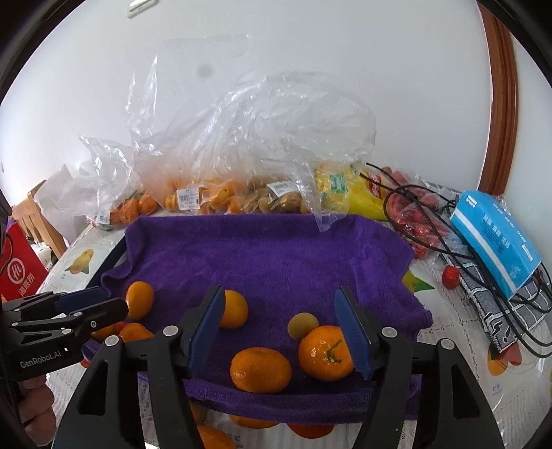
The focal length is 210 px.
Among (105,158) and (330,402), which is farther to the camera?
(105,158)

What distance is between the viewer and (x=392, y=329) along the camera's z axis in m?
0.072

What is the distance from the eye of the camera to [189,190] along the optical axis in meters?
0.330

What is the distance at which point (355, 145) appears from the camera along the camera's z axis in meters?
0.206

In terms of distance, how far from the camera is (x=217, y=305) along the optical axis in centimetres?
9.5

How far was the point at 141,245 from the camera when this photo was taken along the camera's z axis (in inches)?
10.17

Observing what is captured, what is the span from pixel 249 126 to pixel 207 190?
132mm

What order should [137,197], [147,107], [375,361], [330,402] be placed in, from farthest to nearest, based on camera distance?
1. [137,197]
2. [147,107]
3. [330,402]
4. [375,361]

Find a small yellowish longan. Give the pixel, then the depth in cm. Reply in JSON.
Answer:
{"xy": [303, 325], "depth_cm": 15.8}

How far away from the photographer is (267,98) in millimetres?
193

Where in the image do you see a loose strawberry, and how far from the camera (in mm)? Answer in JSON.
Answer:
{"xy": [451, 276], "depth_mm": 183}

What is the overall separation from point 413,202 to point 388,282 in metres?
0.157

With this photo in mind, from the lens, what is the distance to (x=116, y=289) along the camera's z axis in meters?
0.203

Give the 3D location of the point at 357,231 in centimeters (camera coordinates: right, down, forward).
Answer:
(9.1, -0.5, 23.6)

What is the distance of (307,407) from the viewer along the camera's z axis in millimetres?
96

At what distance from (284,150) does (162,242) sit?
21.4cm

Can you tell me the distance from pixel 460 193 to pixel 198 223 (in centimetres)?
52.2

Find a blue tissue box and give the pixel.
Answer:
(497, 238)

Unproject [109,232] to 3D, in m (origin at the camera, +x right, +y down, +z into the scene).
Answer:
(-0.337, -0.006, 0.322)

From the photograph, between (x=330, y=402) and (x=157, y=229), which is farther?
(x=157, y=229)
